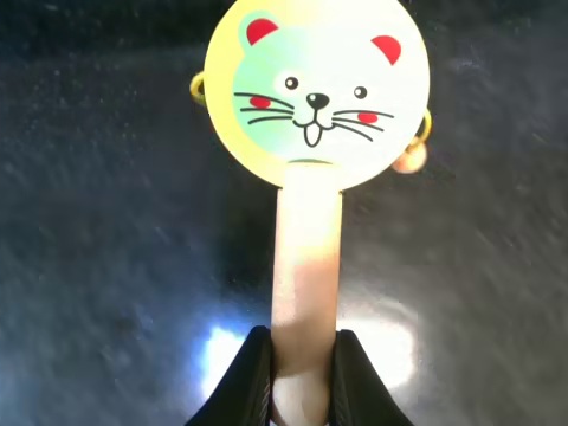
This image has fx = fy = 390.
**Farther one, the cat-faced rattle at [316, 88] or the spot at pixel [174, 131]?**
the spot at pixel [174, 131]

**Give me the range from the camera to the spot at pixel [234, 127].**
about 3.5 inches

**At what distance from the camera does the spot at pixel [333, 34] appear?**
about 3.4 inches

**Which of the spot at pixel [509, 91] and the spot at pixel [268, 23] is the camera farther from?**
the spot at pixel [509, 91]

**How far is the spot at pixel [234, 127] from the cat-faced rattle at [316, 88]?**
about 0.8 inches

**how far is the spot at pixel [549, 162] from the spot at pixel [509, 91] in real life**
about 1.8 inches

